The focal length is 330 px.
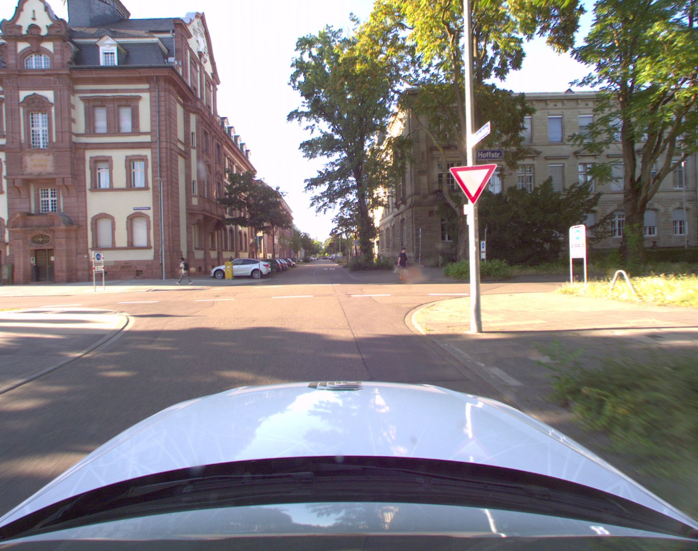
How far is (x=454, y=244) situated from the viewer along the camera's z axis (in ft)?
88.9

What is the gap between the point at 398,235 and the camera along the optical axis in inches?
1513

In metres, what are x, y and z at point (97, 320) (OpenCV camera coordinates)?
(-6.79, 1.18, 8.48)

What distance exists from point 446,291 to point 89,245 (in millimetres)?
25101

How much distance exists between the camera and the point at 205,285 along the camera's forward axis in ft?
63.3

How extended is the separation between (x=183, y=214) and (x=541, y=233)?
1065 inches

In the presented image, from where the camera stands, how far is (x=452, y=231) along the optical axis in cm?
2584

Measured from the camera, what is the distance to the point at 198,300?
12.4 metres

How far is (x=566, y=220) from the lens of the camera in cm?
2147

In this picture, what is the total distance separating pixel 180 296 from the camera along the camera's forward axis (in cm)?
1362

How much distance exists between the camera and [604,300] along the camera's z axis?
9802mm

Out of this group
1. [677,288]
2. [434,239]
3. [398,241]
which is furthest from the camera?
[398,241]

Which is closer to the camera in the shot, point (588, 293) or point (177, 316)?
point (177, 316)

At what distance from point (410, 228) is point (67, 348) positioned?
97.5 ft

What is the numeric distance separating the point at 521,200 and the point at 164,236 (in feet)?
82.5

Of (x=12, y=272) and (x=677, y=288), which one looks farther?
(x=12, y=272)

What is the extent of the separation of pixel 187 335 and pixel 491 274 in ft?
55.3

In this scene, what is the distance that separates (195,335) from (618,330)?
7.83 meters

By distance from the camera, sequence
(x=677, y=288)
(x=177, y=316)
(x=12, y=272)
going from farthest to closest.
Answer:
(x=12, y=272)
(x=677, y=288)
(x=177, y=316)

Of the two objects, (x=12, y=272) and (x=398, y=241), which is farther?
(x=398, y=241)

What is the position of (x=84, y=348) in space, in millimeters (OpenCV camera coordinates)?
(-4939, 1331, 5890)

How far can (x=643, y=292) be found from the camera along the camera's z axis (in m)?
9.90

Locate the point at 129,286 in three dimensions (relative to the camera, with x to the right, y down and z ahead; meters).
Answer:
(-13.47, 0.67, 19.31)
